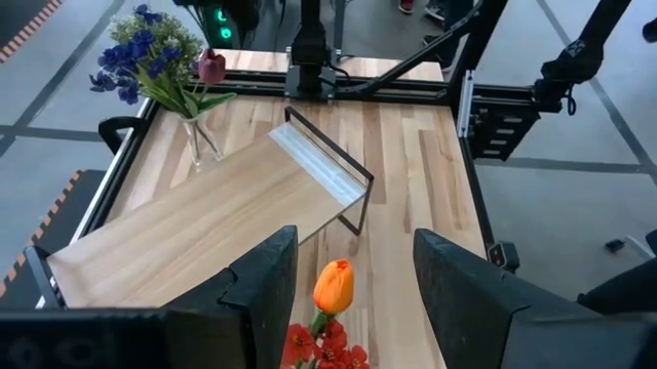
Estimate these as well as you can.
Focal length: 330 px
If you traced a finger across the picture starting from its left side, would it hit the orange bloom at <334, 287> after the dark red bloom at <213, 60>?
Yes.
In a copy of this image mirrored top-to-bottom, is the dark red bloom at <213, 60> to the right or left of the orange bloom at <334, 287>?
Left.
